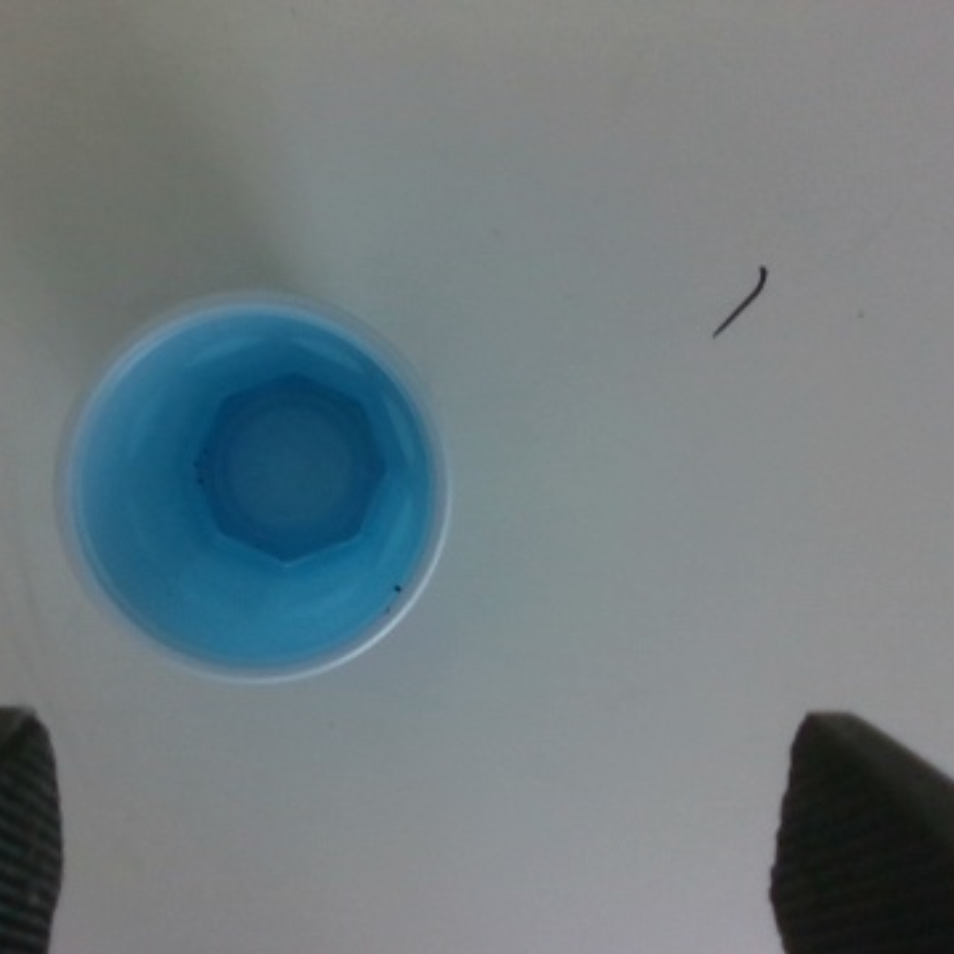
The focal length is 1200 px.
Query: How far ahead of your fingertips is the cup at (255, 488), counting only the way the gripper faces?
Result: 0.18 m
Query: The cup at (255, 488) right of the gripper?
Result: No
